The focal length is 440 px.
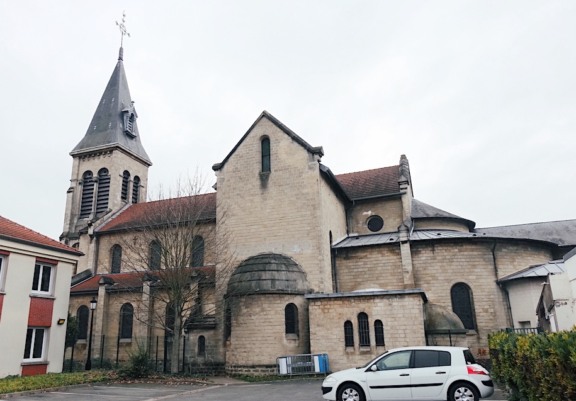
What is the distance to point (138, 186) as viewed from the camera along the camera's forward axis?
4010cm

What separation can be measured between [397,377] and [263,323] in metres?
9.56

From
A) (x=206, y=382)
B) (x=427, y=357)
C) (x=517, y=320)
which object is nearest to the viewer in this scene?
(x=427, y=357)

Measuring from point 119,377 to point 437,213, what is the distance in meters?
19.1

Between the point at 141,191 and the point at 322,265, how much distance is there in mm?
24330

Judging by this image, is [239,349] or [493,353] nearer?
[493,353]

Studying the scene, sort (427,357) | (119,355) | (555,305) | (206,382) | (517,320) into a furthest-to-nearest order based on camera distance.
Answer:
1. (119,355)
2. (517,320)
3. (206,382)
4. (555,305)
5. (427,357)

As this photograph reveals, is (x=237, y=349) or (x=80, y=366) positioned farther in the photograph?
(x=80, y=366)

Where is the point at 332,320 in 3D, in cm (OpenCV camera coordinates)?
(195, 529, 1941)

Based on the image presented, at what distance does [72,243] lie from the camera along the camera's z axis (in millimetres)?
34589

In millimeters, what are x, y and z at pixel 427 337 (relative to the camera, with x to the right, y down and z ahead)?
(6101, 5964, 19185)

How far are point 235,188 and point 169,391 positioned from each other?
37.3ft

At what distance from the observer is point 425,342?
18.4 meters

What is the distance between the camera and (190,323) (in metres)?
21.7

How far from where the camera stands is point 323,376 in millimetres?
18425

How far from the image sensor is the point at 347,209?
92.7ft

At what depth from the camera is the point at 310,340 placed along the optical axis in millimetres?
19705

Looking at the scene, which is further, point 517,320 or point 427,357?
point 517,320

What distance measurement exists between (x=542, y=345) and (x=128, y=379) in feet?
52.0

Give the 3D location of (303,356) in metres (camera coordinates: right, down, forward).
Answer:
(0.65, 6.76, 19.02)

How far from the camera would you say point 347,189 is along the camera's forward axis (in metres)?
28.8

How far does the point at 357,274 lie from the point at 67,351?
18500mm

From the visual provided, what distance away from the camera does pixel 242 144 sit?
80.1 ft
